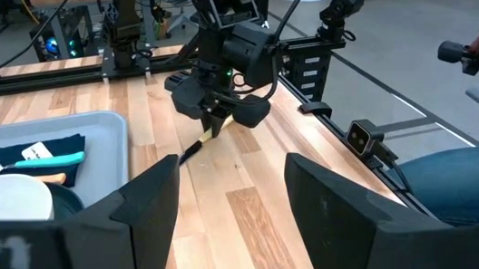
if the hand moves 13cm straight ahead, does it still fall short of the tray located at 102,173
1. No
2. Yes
2.
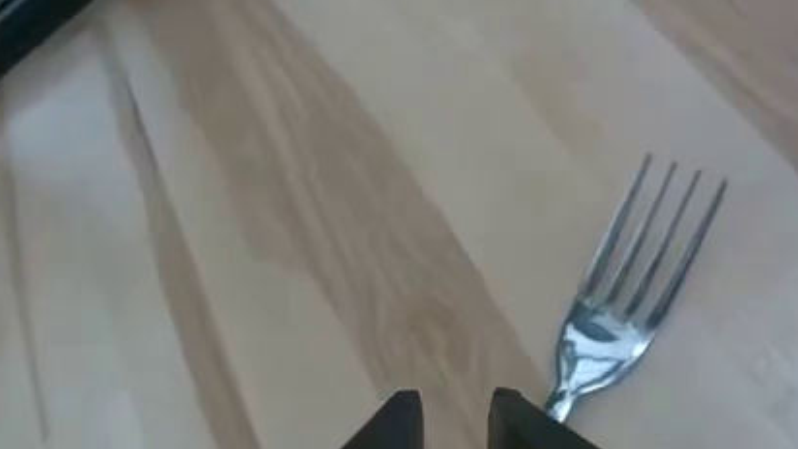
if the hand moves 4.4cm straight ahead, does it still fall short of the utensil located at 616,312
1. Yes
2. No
1.
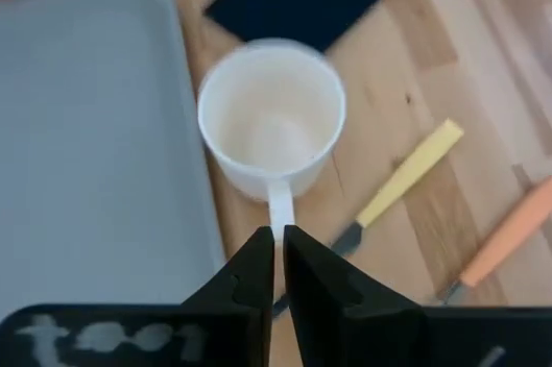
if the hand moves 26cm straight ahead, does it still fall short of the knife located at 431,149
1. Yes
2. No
2.
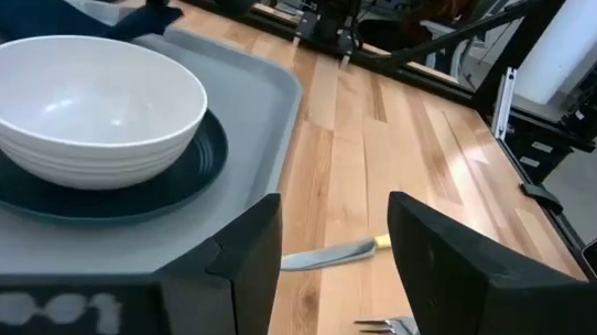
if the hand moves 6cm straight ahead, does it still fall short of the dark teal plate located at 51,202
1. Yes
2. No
1.
